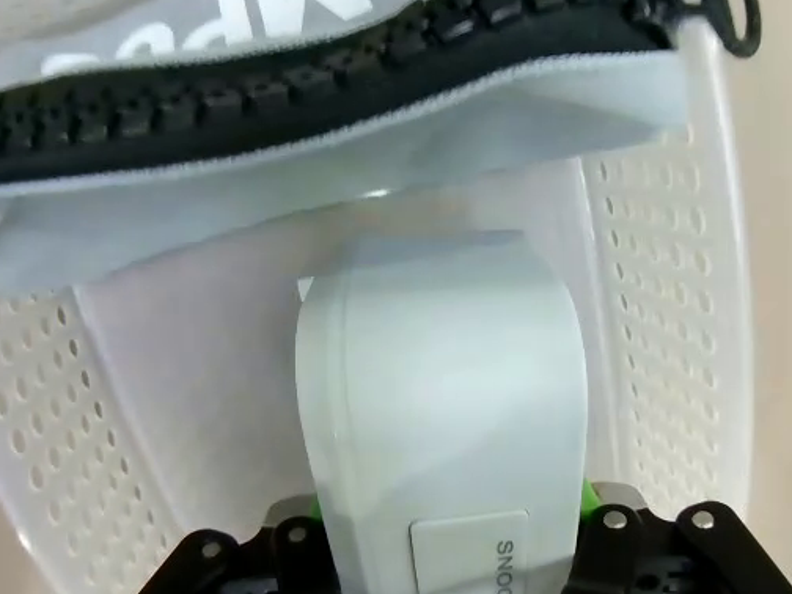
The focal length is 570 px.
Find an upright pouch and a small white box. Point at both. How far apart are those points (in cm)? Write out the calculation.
Upright pouch: pixel (297, 135), depth ≈ 8.4 cm
Small white box: pixel (445, 371), depth ≈ 8.5 cm
Difference across the image ≈ 4.3 cm
Depth difference = 8.5 − 8.4 = 0.1 cm
Distance = √(difference across the image² + depth difference²) = √(4.3² + 0.1²) = 4.3 cm
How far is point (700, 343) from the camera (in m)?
0.162
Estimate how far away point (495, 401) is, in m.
0.086
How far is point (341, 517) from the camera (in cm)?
9.1
